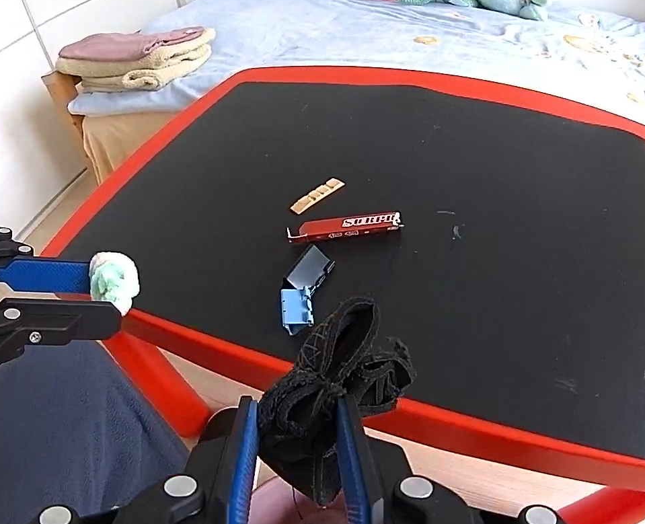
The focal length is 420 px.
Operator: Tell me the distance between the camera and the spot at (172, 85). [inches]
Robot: 32.5
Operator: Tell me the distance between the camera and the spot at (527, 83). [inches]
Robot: 27.1
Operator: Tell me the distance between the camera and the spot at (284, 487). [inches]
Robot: 18.3
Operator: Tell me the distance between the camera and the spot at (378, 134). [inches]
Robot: 18.2
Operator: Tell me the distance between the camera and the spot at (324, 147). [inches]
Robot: 17.9
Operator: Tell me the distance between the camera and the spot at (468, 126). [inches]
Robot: 18.1
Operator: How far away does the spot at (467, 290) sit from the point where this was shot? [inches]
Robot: 11.6
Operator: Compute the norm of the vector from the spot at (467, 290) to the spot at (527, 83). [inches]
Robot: 24.4
